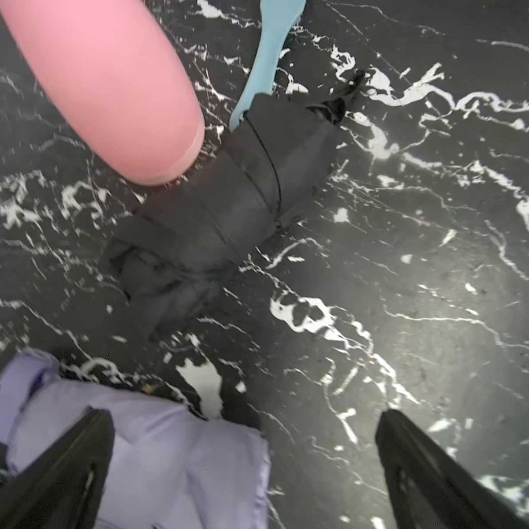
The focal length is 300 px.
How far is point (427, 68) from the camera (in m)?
0.218
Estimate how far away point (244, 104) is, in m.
0.226
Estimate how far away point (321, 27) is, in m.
0.235
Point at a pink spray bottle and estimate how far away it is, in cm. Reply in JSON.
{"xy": [98, 50], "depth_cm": 13.4}
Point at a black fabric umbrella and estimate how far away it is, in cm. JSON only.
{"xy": [177, 250], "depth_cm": 15.6}
